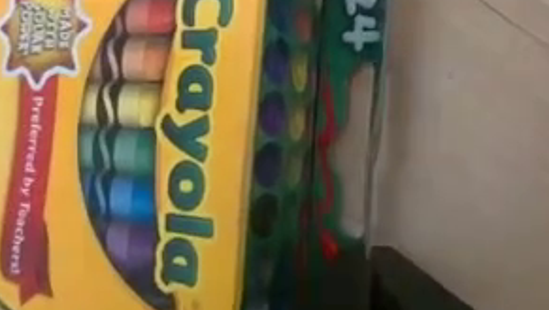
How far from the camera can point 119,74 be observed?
10.2 centimetres

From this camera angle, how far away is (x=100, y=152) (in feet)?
0.339

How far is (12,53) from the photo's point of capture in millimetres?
114

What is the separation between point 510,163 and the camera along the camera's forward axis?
100 mm

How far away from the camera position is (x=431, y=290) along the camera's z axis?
84 mm

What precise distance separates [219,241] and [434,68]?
1.89 inches

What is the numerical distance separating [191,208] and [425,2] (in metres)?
0.055

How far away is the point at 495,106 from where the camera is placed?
10.2cm

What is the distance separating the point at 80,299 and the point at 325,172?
0.047 m

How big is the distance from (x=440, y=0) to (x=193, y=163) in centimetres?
5.2

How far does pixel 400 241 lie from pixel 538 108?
3.3 cm

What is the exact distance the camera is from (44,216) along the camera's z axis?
10.9 cm

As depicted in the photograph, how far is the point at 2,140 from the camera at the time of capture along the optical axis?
0.373 ft

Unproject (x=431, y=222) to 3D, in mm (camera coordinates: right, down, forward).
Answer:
(28, 12, 106)

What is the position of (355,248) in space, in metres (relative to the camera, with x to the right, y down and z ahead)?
(0.014, 0.016, 0.104)

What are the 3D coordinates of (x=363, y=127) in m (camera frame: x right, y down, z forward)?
(0.015, -0.005, 0.105)

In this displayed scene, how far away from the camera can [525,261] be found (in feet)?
0.323
